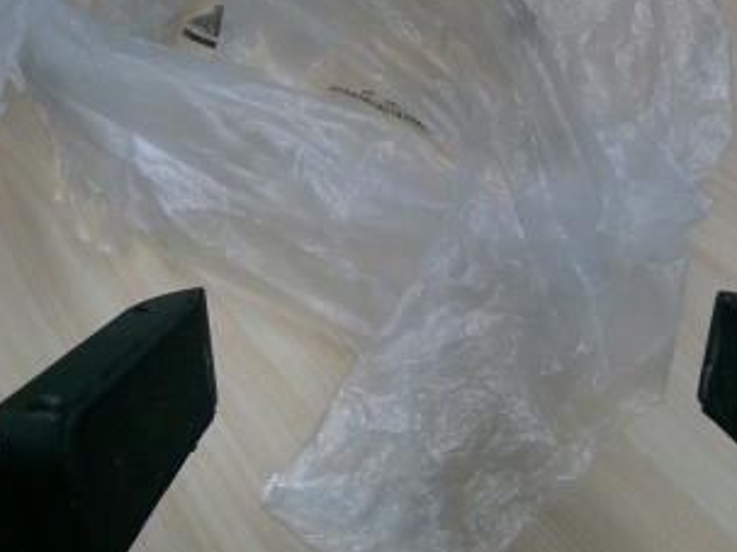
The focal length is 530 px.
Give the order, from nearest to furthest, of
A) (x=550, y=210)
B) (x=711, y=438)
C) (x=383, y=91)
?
1. (x=711, y=438)
2. (x=550, y=210)
3. (x=383, y=91)

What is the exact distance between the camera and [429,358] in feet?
0.65

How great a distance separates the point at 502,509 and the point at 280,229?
138 millimetres

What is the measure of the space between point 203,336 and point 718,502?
0.18 m

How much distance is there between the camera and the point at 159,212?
22.8 centimetres

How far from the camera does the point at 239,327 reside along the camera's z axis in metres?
0.23

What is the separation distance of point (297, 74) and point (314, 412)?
0.557 ft

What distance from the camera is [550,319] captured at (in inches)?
7.88

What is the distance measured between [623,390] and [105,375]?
18.0 centimetres

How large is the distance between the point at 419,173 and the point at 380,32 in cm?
9.4

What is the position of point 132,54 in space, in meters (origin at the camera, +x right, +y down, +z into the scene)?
(-0.093, -0.088, 0.217)

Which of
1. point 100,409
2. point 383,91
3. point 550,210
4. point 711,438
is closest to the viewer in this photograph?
point 100,409

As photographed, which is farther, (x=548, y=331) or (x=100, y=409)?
(x=548, y=331)

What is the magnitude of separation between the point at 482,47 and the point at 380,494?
0.20 m

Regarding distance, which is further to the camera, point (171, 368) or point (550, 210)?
point (550, 210)

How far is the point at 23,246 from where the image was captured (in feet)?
0.86

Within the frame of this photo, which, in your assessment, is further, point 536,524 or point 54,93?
point 54,93

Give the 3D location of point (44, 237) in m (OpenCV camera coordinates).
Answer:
(-0.153, -0.019, 0.264)

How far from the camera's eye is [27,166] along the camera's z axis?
283 millimetres

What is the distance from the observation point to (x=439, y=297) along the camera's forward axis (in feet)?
0.68

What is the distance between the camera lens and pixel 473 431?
19.1 centimetres

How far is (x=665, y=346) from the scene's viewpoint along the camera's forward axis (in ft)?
0.63

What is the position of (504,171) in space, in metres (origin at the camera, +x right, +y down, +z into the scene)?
(0.059, -0.045, 0.226)
